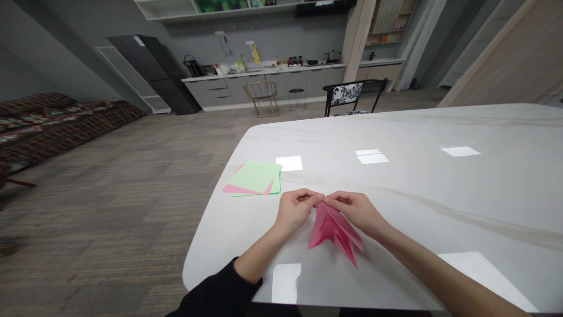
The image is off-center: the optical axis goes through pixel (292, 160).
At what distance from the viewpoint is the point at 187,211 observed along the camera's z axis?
1.116m

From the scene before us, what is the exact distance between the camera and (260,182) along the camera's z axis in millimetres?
449

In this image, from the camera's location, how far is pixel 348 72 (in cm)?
268.0

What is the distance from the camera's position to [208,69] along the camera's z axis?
9.502 ft

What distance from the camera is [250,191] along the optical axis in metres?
0.419

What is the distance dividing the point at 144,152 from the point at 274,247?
2.769 metres

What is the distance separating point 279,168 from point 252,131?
37.0 cm

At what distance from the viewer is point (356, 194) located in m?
0.276

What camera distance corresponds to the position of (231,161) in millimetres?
564

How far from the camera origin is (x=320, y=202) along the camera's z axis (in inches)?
11.73

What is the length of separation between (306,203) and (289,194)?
42 mm

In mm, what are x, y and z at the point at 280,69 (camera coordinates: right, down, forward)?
(-233, -2362, 2732)

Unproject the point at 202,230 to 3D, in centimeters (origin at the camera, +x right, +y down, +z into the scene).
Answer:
(-21.3, 22.2, 33.2)

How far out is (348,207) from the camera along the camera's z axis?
0.831ft

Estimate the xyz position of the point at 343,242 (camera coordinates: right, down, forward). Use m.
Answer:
(0.099, 0.211, 0.269)

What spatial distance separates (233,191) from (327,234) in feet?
0.972
